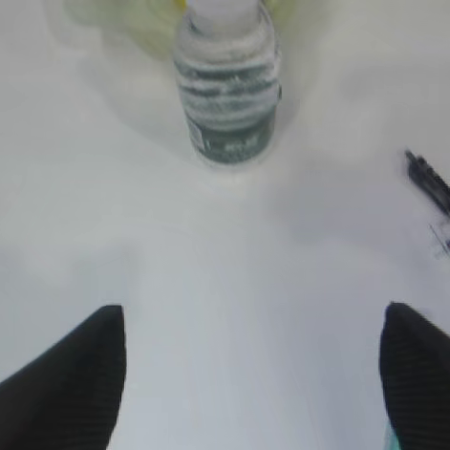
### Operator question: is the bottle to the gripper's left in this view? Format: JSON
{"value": true}

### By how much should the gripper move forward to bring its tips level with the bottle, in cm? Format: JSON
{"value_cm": 12.9}

